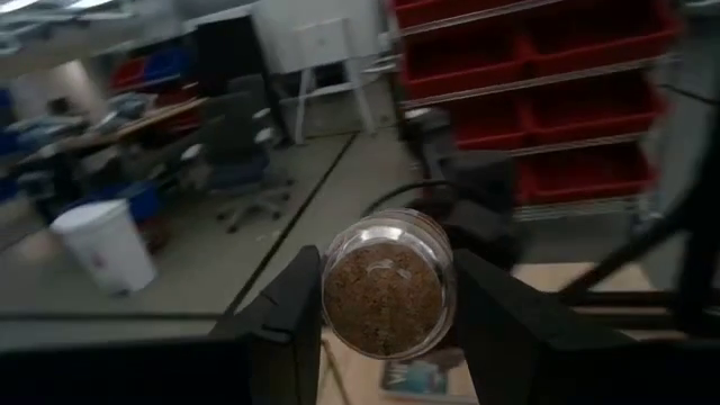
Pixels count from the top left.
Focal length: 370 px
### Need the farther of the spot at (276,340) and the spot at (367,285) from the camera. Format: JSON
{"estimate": "spot at (367,285)"}

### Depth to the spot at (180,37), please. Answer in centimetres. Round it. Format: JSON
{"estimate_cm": 441}

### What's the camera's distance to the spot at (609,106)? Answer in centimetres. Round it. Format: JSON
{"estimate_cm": 167}

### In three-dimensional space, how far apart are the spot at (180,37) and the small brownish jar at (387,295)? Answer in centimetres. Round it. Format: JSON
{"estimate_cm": 530}

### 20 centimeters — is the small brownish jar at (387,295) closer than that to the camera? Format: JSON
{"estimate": true}

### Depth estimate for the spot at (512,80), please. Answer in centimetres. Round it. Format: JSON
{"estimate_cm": 162}

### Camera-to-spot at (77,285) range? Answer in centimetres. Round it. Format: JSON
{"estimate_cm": 284}

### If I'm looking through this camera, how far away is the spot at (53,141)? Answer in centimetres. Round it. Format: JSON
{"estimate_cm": 316}

